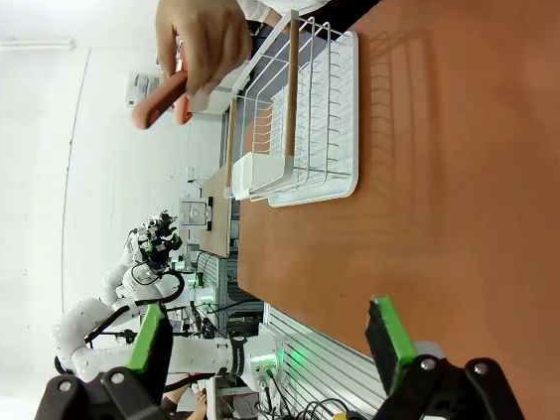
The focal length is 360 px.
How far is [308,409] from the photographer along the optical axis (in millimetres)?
849

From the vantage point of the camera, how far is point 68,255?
4.611m

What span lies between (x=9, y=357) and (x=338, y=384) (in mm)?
5669

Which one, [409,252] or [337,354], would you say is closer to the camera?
[409,252]

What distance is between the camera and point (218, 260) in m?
2.167

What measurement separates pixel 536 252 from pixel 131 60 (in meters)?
6.037

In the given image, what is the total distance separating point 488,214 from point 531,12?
240 millimetres

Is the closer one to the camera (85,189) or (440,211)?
(440,211)

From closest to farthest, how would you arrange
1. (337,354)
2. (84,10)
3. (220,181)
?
1. (337,354)
2. (220,181)
3. (84,10)

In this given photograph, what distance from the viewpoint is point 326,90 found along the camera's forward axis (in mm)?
732

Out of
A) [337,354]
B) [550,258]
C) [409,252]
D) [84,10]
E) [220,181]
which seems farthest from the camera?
[84,10]

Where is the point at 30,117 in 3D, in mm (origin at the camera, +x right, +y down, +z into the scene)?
(-3876, -1471, 4523)

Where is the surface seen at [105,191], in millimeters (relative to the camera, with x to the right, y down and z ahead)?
(-2582, -293, 4909)

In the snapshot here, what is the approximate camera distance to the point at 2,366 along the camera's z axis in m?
3.939

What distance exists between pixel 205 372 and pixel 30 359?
504.6 centimetres

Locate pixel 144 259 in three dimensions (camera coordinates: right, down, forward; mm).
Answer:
(-477, 173, 1197)

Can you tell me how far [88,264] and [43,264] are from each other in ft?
2.415

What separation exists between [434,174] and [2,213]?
5.810 metres

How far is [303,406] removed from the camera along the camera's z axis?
881mm

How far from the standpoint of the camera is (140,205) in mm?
5101

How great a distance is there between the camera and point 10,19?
3938mm

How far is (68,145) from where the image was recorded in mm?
4729

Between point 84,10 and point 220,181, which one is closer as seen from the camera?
point 220,181
